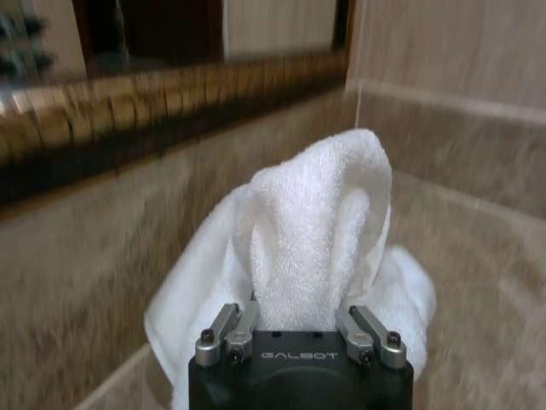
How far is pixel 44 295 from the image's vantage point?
17.5 centimetres

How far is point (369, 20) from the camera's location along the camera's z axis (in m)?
0.522

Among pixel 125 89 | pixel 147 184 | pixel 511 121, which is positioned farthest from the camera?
pixel 511 121

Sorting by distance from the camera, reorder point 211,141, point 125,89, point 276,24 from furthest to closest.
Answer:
point 276,24 → point 211,141 → point 125,89

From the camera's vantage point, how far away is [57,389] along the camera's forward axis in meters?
0.193

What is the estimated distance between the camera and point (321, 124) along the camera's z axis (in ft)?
1.454

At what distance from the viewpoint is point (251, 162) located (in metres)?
0.319

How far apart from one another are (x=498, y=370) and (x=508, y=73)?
1.173 feet

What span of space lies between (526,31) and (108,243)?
574 millimetres

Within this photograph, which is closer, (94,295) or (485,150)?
(94,295)

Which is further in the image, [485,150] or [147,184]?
[485,150]

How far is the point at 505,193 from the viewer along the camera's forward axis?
458mm

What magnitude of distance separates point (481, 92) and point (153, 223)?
1.688ft

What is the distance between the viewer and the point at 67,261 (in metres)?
0.182

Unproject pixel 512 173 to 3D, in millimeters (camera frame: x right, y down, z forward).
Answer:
(380, -42, 447)

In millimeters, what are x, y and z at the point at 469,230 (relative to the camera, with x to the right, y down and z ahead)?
(295, 25, 424)

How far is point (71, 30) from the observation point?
43.07 inches

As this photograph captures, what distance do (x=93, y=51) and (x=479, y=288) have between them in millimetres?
1316

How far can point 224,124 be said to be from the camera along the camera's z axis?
0.886 ft

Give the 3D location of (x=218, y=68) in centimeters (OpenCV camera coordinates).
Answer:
(-5.0, -9.1, 24.1)

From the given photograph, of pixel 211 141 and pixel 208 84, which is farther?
pixel 211 141

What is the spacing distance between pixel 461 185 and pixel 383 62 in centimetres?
22.0

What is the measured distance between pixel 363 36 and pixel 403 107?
129mm
